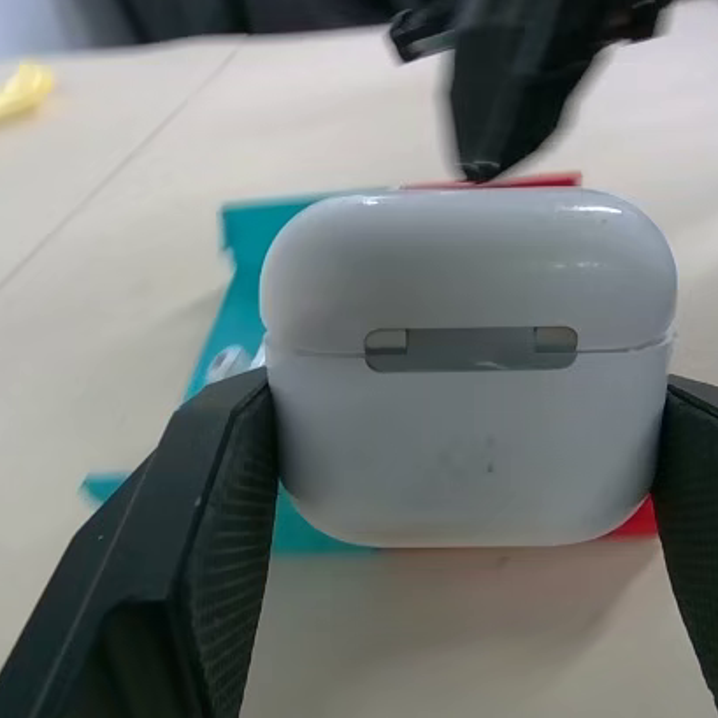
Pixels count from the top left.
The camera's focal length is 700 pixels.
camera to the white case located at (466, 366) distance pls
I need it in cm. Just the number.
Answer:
8.5
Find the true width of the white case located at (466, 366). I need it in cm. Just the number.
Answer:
5.1
